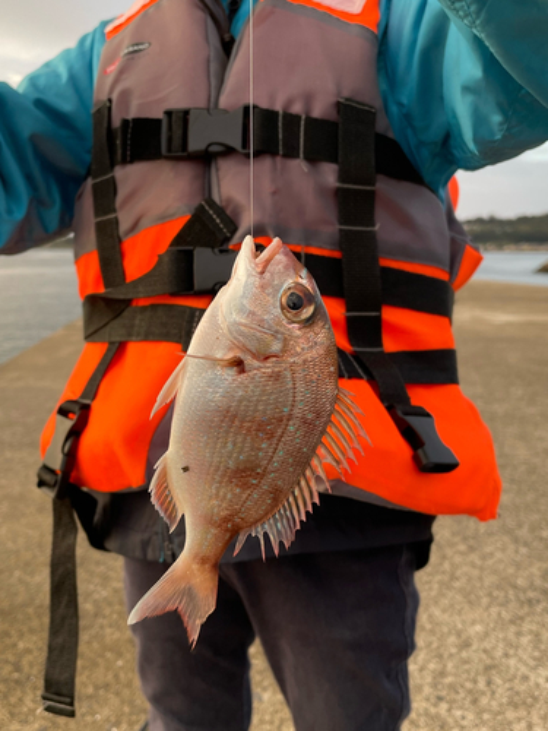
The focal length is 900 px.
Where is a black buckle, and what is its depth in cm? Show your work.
Position in the image: (63, 448)
Opposite edges: (50, 496), (78, 399)
Apparent size = sqrt((78 - 50)^2 + (496 - 399)^2) = 101 px
Real size ≈ 8.2 cm
Depth = focal length * real size / apparent size = 900 * 8.2 / 101 = 73.1 cm
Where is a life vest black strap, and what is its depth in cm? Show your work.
Position in the image: (370, 287)
Opposite edges: (341, 100), (423, 471)
Apparent size = sqrt((423 - 341)^2 + (471 - 100)^2) = 380 px
Real size ≈ 29.7 cm
Depth = focal length * real size / apparent size = 900 * 29.7 / 380 = 70.3 cm
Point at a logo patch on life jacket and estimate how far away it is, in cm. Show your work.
Position in the image: (127, 54)
Opposite edges: (104, 72), (146, 41)
Apparent size = sqrt((146 - 104)^2 + (72 - 41)^2) = 52 px
Real size ≈ 4.4 cm
Depth = focal length * real size / apparent size = 900 * 4.4 / 52 = 76.2 cm
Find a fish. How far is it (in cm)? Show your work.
Position in the image: (249, 426)
Opposite edges: (190, 645), (295, 259)
Apparent size = sqrt((295 - 190)^2 + (645 - 259)^2) = 400 px
Real size ≈ 24.2 cm
Depth = focal length * real size / apparent size = 900 * 24.2 / 400 = 54.5 cm
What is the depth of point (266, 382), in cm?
53.9
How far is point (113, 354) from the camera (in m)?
0.727
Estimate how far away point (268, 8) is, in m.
0.725
